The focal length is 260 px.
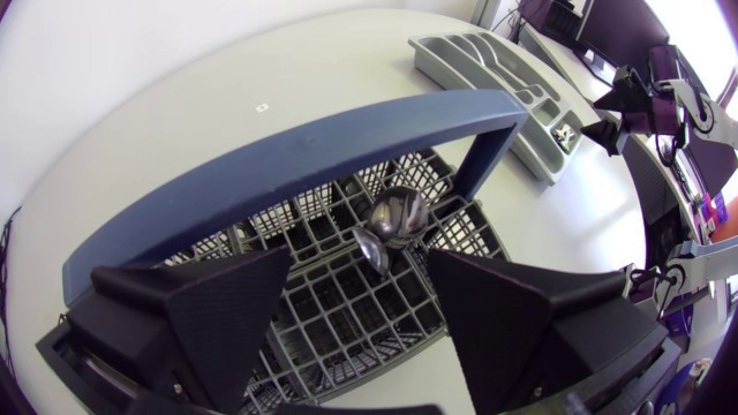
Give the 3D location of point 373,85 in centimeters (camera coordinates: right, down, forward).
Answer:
(2.5, -17.4, 42.1)

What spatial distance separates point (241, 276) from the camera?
0.067 m

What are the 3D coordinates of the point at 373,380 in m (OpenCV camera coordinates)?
(0.014, 0.185, 0.201)

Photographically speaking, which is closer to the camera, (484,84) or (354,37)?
(484,84)

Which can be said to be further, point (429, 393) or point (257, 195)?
point (429, 393)

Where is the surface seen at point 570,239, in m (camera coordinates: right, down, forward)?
(0.326, 0.078, 0.299)

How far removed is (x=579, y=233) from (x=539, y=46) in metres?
0.958

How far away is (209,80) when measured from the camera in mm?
403

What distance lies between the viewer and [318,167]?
0.230 feet

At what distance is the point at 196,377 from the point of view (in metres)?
0.039

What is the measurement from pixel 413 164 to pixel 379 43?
1.440ft

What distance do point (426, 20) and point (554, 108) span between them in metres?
0.440

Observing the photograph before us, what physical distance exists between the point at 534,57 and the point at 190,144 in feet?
3.131

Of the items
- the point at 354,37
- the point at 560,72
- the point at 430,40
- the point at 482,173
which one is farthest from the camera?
the point at 560,72

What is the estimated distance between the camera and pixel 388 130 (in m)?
0.078

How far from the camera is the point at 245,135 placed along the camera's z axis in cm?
34.1

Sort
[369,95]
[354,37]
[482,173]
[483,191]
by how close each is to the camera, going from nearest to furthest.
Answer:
1. [482,173]
2. [483,191]
3. [369,95]
4. [354,37]

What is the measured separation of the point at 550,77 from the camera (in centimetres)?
57.3

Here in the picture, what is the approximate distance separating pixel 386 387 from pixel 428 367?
0.047 metres

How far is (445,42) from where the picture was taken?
0.442 meters

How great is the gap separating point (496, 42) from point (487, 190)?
1.448ft

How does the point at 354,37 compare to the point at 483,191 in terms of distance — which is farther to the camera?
the point at 354,37

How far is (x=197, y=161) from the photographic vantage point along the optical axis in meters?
0.311
